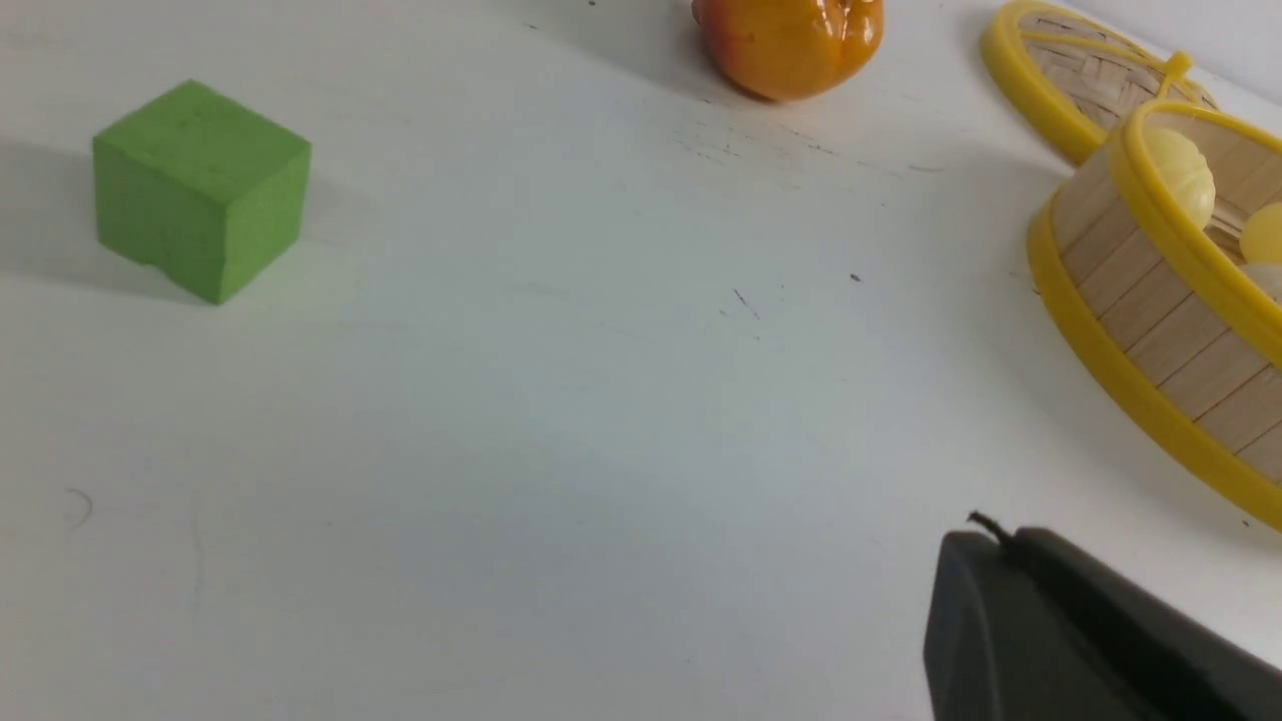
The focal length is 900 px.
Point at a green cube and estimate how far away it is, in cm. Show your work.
Location: (199, 190)
Endpoints: (96, 134), (296, 241)
Apparent span = sqrt((296 - 96)^2 + (241 - 134)^2) = 227 px
Actual span ≈ 5.5 cm
Depth = focal length * actual span / apparent span = 900 * 5.5 / 227 = 21.8 cm
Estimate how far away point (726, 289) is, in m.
0.319
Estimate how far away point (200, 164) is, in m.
0.213
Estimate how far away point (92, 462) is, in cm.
19.4
